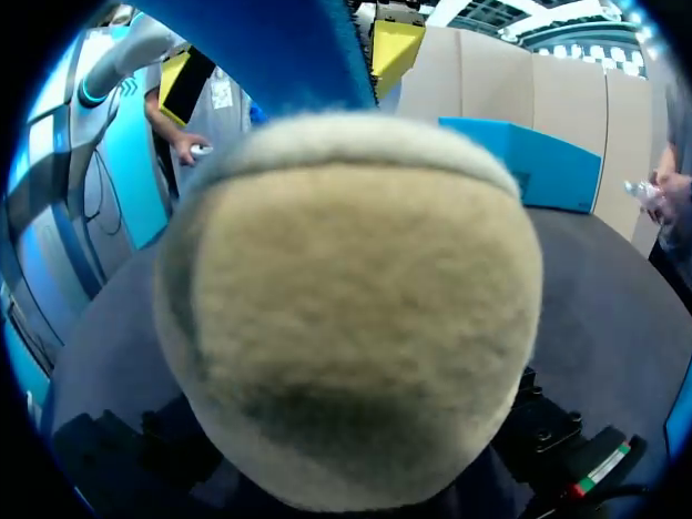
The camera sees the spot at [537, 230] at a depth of 0.23 meters.
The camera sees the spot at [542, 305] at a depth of 0.14 meters.
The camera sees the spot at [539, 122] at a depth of 1.31 meters.
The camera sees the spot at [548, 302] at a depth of 0.14 meters.
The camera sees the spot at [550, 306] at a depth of 0.14 meters.
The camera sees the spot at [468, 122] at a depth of 0.38 meters.
